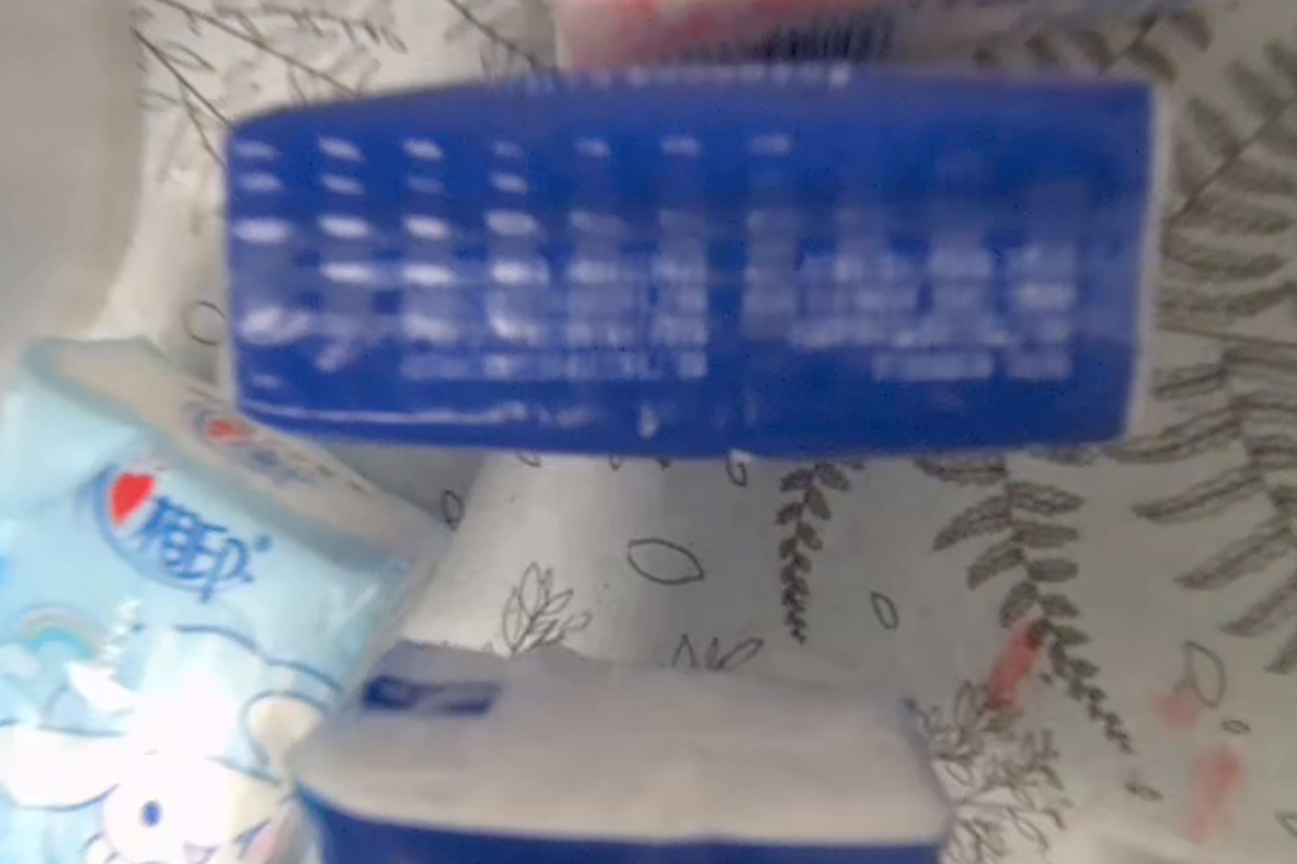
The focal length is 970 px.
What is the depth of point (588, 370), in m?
0.079
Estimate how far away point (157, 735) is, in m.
0.112
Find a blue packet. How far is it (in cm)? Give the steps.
Location: (693, 260)
Endpoints: (231, 255), (1146, 265)
Apparent size = sqrt((1146 - 231)**2 + (265 - 255)**2) = 915 px
Actual size ~ 7.2 cm
Distance = focal length * actual size / apparent size = 970 * 7.2 / 915 = 7.6 cm
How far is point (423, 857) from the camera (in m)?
0.065
